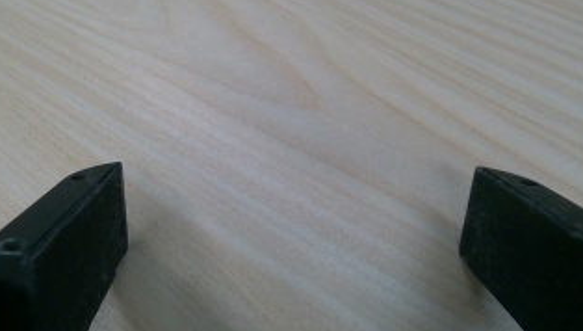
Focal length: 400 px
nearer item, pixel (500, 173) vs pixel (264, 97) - Pixel (500, 173)
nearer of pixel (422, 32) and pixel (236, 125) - Pixel (236, 125)
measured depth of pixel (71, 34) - 129mm
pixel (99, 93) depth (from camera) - 119mm
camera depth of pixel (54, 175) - 106mm
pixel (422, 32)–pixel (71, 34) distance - 119mm
